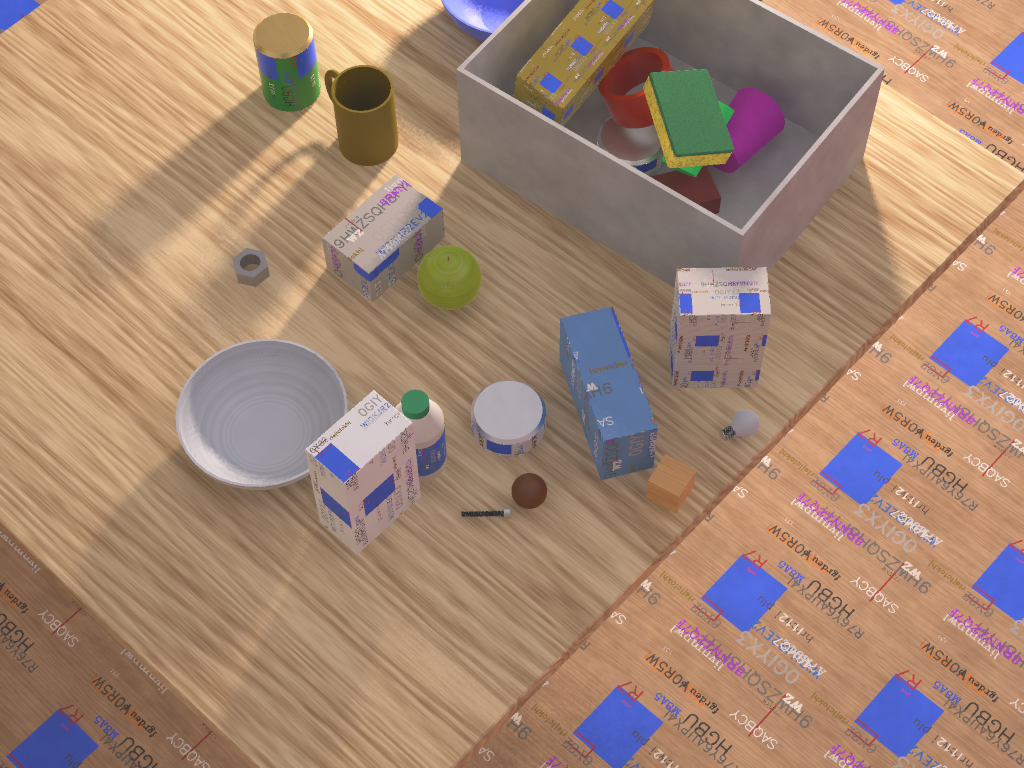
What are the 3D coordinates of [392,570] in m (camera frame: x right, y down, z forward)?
(-0.130, 0.203, 2.051)

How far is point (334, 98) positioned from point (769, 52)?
1.746 ft

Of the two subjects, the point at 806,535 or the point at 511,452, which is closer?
the point at 511,452

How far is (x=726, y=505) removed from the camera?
3005 mm

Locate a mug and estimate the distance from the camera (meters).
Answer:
[364,113], 2.252 meters

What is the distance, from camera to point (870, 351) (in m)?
3.153

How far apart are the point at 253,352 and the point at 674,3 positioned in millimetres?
691

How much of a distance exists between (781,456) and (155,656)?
4.397 ft

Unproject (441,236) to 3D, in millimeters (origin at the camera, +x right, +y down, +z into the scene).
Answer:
(-85, -178, 2272)

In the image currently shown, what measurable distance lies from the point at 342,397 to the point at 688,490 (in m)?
0.400

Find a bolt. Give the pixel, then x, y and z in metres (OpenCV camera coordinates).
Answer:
(503,513), at (-0.009, 0.143, 2.075)

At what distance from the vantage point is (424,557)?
2059 mm

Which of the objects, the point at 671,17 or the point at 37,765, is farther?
the point at 37,765

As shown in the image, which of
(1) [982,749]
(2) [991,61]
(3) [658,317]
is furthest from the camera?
(2) [991,61]

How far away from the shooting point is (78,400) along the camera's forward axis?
2.167m

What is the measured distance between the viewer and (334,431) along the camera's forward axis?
195.2 cm

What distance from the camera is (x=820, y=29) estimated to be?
352.3cm

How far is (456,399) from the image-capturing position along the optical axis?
7.095 feet

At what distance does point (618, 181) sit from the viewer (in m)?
2.150
